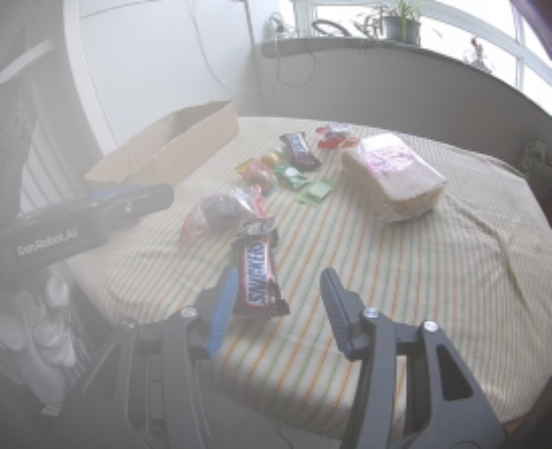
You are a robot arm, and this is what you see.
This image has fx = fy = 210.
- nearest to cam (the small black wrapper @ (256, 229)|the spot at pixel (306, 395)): The spot at pixel (306, 395).
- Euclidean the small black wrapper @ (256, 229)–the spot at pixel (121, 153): 32 centimeters.
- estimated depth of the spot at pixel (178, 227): 21 centimeters.
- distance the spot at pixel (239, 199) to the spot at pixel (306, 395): 17 centimeters.
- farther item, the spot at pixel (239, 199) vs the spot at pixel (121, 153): The spot at pixel (121, 153).
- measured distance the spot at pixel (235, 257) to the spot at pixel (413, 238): 16 centimeters.
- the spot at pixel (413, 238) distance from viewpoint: 16 centimeters.
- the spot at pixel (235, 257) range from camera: 17 centimeters.
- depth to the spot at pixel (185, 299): 15 centimeters.
